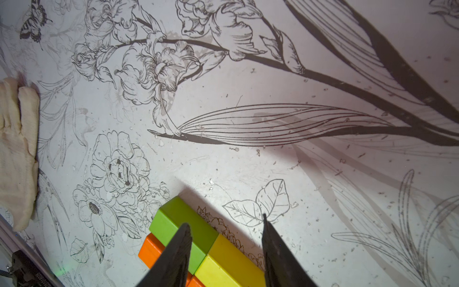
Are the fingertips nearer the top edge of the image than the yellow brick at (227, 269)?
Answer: yes
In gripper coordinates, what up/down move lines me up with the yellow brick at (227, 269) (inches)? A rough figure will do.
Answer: 3 inches down
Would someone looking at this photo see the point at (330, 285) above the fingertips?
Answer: no
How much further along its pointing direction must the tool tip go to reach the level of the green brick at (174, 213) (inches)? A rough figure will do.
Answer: 2 inches
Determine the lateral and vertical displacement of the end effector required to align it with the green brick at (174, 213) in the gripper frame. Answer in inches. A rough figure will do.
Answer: 2 inches left, 2 inches down
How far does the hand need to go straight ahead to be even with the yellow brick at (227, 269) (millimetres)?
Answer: 17 millimetres
